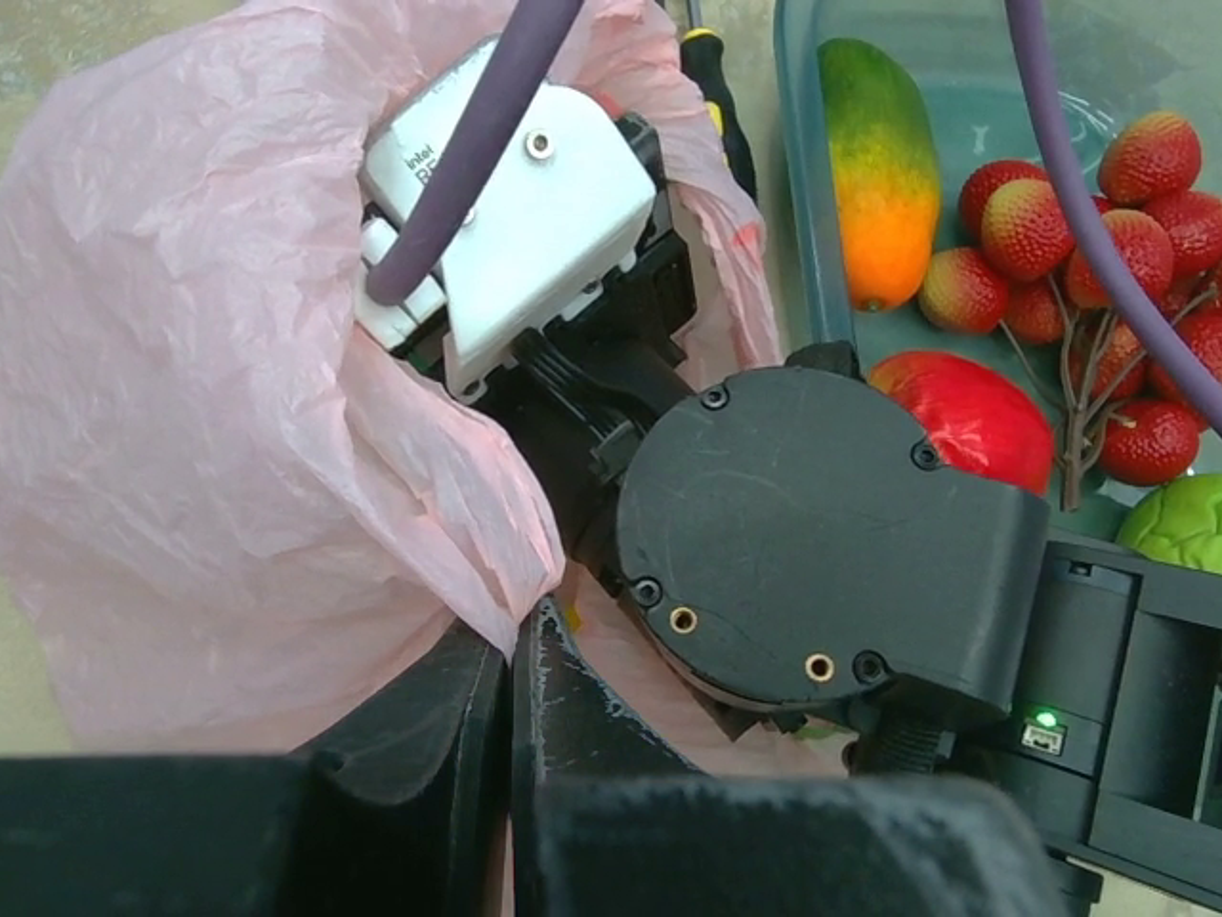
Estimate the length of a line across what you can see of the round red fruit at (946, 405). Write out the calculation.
Physical size ~ 7.3 cm
Edges: (874, 369), (1054, 459)
Size in the image = sqrt((1054 - 874)**2 + (459 - 369)**2) = 201 px
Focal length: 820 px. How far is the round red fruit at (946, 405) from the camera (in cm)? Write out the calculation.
Distance from the camera = focal length * physical size / size in the image = 820 * 7.3 / 201 = 29.8 cm
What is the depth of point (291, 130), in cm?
15.0
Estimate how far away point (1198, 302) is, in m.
0.34
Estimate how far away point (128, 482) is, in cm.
15.4
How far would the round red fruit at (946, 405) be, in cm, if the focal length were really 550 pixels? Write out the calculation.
Distance from the camera = focal length * physical size / size in the image = 550 * 7.3 / 201 = 20.0 cm
